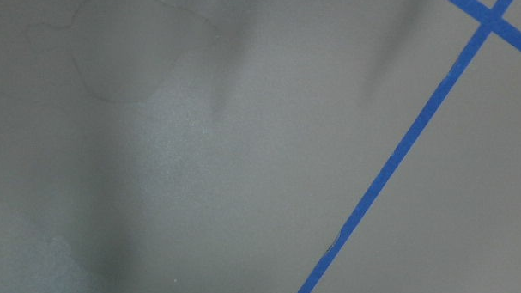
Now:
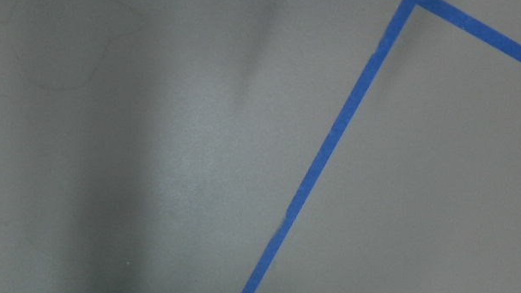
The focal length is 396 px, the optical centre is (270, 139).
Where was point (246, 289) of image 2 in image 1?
out of view
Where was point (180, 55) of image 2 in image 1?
[252, 72]
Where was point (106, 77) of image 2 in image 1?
[171, 92]
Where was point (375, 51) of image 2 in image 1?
[446, 75]
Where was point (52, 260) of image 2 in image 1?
[95, 278]
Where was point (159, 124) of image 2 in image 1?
[222, 141]
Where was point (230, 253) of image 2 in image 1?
[279, 271]
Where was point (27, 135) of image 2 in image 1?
[79, 149]
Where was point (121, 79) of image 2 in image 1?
[187, 94]
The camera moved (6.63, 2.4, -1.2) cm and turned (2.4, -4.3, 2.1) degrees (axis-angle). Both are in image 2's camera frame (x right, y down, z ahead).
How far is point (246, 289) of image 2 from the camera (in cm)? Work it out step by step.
In image 1: out of view, so can't triangulate
Depth ≈ 32.6 cm
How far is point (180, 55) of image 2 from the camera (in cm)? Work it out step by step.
In image 1: (252, 72)
Lens distortion: small
Corrected for the turn = (252, 72) rotated by (-2.4, 4.3, -2.1) degrees = (280, 89)
Disparity in x = 280 − 180 = 100 px
Pixels from centre = 280 − 270 = 10 px
Depth = (focal length × move right − pixels from centre × move ahead) ÷ disparity = (396 × 6.63 − 10 × (-1.2)) ÷ 100 = (2625.48 − (-12)) ÷ 100 = 2637.48 ÷ 100 = 26.4 cm
